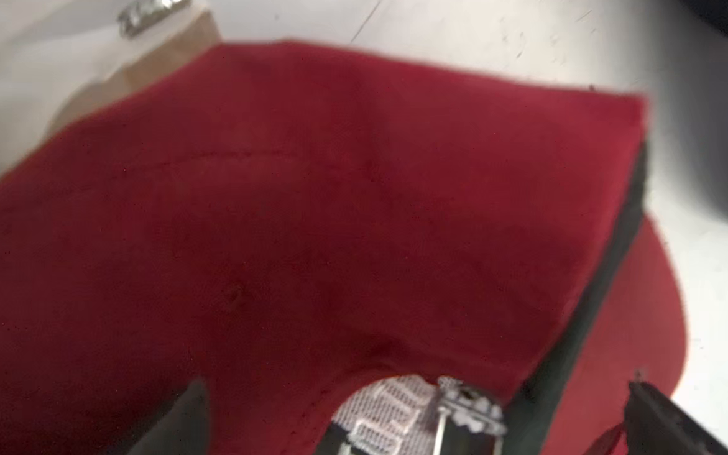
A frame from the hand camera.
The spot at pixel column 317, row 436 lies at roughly 13.9 cm from the camera.
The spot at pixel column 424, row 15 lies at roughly 17.8 cm from the camera.
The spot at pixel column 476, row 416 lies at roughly 12.4 cm from the camera.
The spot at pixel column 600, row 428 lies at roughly 14.4 cm from the camera.
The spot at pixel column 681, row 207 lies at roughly 18.6 cm from the camera.
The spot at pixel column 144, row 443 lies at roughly 8.3 cm from the camera.
